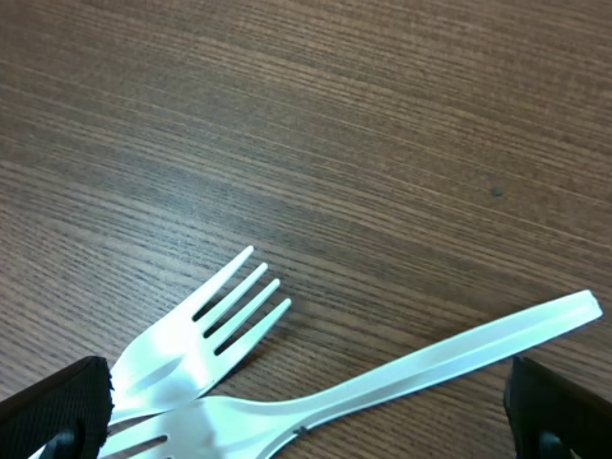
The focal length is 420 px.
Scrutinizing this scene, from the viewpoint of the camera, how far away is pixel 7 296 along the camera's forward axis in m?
0.140

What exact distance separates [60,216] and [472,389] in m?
0.151

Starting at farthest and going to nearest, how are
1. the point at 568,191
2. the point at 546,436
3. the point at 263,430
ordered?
1. the point at 568,191
2. the point at 263,430
3. the point at 546,436

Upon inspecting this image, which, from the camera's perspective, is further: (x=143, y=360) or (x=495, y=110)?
(x=495, y=110)

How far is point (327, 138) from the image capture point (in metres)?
0.154

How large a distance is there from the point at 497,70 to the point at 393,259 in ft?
0.288

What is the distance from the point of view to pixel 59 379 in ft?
0.260

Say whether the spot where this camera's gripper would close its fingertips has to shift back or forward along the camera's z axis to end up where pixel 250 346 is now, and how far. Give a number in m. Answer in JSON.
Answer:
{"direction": "forward", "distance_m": 0.033}

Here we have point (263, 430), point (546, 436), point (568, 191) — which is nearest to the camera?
point (546, 436)

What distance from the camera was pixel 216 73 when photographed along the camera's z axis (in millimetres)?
164

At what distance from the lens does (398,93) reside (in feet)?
0.520

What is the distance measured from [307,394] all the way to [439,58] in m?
0.134

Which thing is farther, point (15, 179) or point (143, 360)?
point (15, 179)

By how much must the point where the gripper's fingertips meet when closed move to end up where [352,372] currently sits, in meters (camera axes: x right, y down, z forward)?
(0.014, 0.011, 0.033)

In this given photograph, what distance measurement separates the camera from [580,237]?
139 mm

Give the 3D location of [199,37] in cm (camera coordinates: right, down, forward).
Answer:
(-4.4, -7.9, 17.0)

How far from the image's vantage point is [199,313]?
0.441 feet

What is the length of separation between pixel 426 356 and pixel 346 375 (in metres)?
0.026

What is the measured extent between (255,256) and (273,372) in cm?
3.8

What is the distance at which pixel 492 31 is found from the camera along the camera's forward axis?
6.53 inches

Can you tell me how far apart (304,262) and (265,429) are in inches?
2.07

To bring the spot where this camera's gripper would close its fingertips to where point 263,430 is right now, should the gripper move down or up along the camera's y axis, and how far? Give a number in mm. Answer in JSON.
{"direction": "down", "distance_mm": 25}

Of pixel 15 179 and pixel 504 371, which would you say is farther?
pixel 15 179

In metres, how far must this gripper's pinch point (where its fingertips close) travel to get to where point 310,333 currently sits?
0.038

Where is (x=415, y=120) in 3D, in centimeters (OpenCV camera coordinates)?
(4.1, -4.1, 15.5)

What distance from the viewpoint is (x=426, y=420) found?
0.406 feet

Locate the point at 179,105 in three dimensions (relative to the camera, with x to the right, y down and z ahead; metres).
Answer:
(-0.049, -0.048, 0.161)
